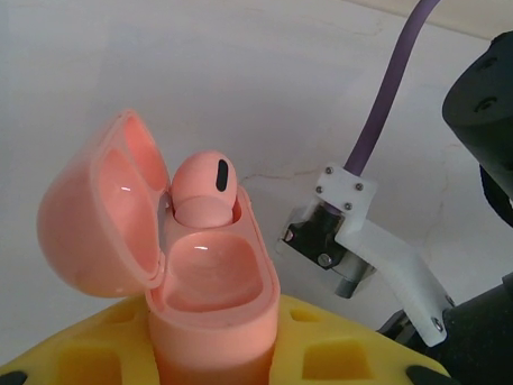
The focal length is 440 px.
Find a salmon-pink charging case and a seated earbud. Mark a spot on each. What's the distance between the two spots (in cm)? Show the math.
Salmon-pink charging case: at (112, 239), depth ≈ 6.8 cm
Seated earbud: at (204, 183), depth ≈ 8.5 cm
Offset across the image ≈ 1.6 cm
Depth offset = 8.5 - 6.8 = 1.7 cm
Distance = √(offset across the image² + depth offset²) = √(1.6² + 1.7²) = 2.3 cm
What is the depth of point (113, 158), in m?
0.077
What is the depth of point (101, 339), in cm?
7.5
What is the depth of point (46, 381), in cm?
6.5
